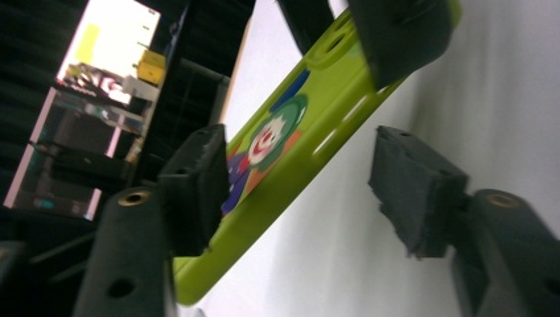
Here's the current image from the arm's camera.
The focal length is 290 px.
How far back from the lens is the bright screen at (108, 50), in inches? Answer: 61.3 in
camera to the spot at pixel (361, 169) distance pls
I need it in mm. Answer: 184 mm
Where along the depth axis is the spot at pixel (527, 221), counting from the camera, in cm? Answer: 6.1 cm
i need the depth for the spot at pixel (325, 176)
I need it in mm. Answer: 213 mm
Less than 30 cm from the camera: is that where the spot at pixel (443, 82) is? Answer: yes
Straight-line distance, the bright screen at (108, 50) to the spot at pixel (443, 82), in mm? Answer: 1822 mm
